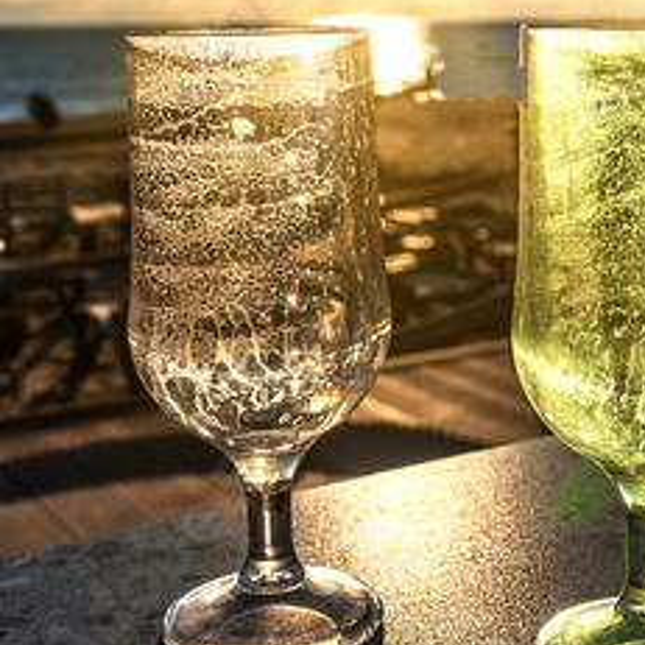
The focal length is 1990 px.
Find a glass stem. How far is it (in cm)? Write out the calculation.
Position in the image: (269, 540)
Edges: (269, 484), (272, 593)
Size in the image = √((272 − 269)² + (593 − 484)²) = 109 px
Physical size ≈ 3.1 cm
Depth = focal length × physical size / size in the image = 1990 × 3.1 / 109 = 56.6 cm
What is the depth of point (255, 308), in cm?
53.4
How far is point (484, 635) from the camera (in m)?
0.544
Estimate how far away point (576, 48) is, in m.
0.504
